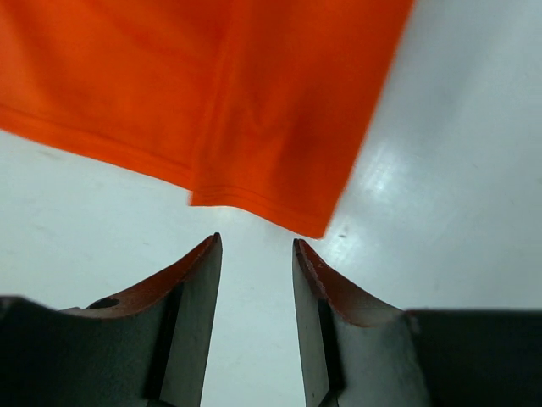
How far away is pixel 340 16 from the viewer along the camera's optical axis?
186 millimetres

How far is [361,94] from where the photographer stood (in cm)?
19.8

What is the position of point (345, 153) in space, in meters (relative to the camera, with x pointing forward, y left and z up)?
(0.212, -0.049, 0.034)

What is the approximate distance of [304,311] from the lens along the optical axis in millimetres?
97

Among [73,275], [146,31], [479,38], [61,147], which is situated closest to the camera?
[479,38]

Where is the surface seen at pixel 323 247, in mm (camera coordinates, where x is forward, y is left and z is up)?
(237, -39, -30)

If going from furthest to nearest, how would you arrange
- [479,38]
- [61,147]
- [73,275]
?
[73,275], [61,147], [479,38]

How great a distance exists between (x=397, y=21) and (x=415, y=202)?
0.109 metres

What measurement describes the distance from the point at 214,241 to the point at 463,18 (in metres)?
0.180

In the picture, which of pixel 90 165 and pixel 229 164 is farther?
pixel 90 165

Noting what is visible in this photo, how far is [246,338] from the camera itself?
27.4cm

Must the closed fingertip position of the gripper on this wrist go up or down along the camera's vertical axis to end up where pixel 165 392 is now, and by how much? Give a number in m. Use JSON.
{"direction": "down", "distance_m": 0.026}

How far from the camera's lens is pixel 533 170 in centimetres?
20.0

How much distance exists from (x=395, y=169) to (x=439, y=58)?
0.067m

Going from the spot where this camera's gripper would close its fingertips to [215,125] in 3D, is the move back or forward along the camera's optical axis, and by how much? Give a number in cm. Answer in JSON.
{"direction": "forward", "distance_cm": 6.0}

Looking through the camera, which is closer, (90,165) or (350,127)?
(350,127)

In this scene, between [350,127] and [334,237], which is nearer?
[350,127]

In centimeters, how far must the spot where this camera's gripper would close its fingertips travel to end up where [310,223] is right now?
8.6

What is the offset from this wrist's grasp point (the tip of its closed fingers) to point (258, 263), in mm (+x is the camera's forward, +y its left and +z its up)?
(99, 2, -25)

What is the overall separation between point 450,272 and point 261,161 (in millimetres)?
153

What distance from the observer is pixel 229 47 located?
0.649 ft

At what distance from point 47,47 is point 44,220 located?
131 mm

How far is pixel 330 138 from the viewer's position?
0.209m

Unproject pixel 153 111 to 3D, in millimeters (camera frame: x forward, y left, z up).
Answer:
(220, 77, 63)

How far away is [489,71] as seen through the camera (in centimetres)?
18.7

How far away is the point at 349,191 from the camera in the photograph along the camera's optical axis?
0.221 m

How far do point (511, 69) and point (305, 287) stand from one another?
0.605 ft
